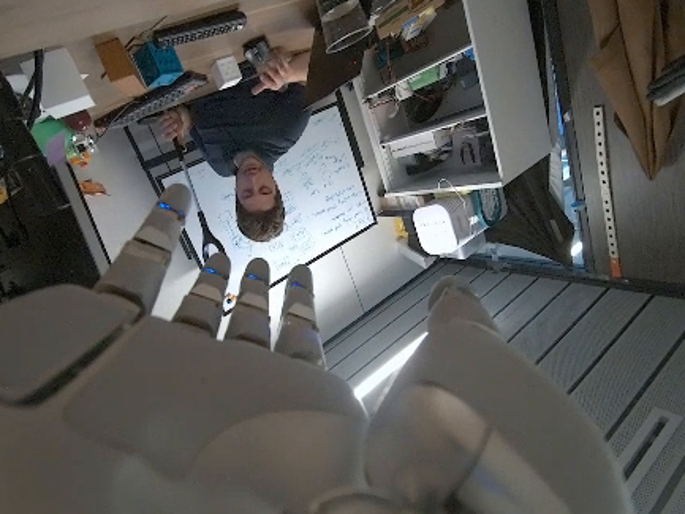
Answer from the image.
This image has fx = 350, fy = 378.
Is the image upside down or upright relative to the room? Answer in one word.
Inverted
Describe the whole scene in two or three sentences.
A pale robotic hand with several fingers fills the lower part of an upside-down view of a cluttered workspace. Beyond it, a person in a dark top is at a desk with keyboards and boxes, in front of a whiteboard covered in writing. White shelves filled with assorted items stand to the right of the person.
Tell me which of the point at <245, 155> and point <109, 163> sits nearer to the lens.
The point at <245, 155>.
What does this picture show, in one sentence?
It shows an upside-down view past a robotic hand towards a person at a cluttered desk, with a whiteboard and shelves nearby.
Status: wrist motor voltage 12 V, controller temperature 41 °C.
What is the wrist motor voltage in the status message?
The wrist motor voltage is 12 V.
